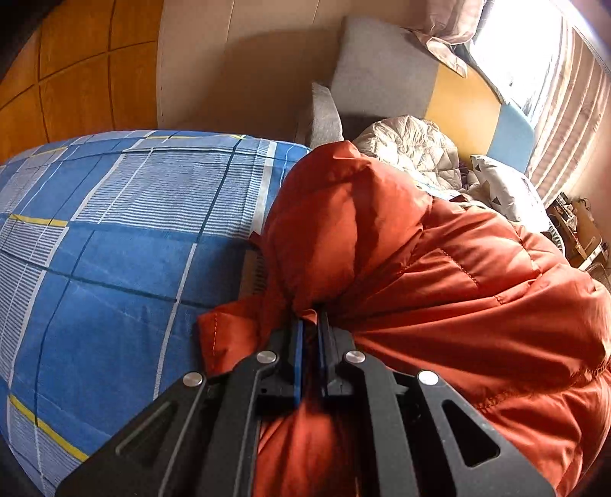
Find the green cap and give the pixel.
I'd need a view that shows the green cap, and this one doesn't.
